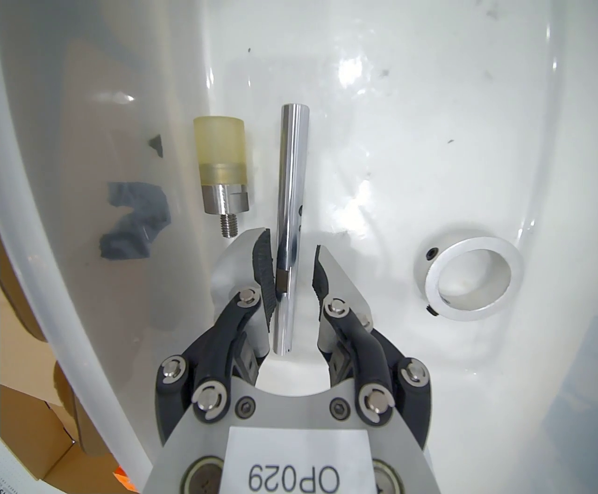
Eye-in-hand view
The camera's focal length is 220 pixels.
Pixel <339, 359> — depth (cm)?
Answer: 8.1
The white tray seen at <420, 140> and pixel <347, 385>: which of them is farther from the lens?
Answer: white tray seen at <420, 140>
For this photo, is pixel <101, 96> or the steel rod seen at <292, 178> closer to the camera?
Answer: pixel <101, 96>
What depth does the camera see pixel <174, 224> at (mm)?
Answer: 101
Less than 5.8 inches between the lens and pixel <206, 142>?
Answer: yes
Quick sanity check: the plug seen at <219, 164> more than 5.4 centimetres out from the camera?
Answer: yes
